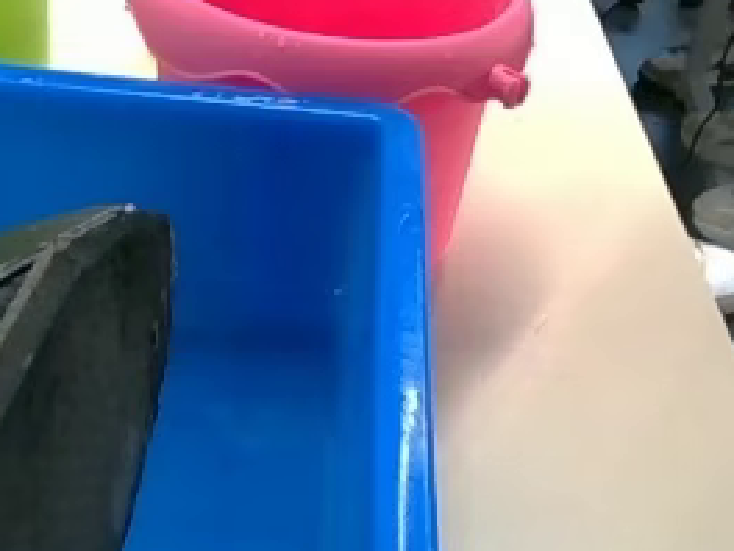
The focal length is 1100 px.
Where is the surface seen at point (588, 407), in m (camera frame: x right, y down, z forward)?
(0.067, 0.040, 0.324)

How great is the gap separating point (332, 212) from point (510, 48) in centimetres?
6.7

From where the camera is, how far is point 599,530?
0.929ft

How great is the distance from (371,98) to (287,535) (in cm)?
10.9

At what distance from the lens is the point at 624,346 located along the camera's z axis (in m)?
0.350

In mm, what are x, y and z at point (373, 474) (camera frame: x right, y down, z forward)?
(1, 33, 182)

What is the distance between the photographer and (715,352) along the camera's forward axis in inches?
13.80

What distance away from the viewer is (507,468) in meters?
0.299

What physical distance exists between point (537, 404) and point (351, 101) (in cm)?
11.0

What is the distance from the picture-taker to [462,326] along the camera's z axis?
349mm

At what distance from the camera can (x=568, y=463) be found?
304 millimetres

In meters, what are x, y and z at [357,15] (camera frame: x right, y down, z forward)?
(-0.003, -0.084, 0.356)

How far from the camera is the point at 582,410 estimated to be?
323 mm

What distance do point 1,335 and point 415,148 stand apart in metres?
0.199

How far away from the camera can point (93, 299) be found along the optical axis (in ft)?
0.257

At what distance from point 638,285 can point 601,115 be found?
10.5 centimetres

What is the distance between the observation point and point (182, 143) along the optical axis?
269 mm
